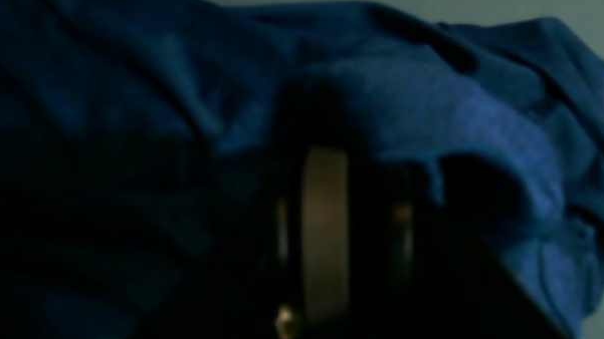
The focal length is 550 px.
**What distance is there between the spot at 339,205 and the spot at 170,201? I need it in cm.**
21.3 centimetres.

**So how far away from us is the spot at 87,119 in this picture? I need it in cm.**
31.4 centimetres.

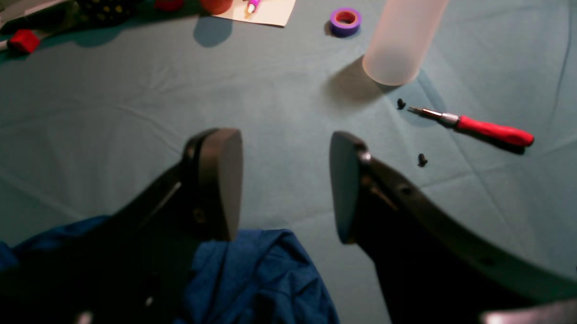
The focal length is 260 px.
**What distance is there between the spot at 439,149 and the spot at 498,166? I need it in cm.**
6.7 centimetres.

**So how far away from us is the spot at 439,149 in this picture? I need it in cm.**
32.3 centimetres.

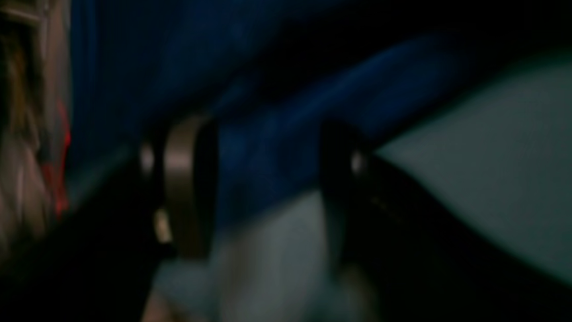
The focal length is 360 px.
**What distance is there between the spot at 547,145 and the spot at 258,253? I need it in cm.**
12.0 centimetres.

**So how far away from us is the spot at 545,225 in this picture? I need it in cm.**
9.6 centimetres.

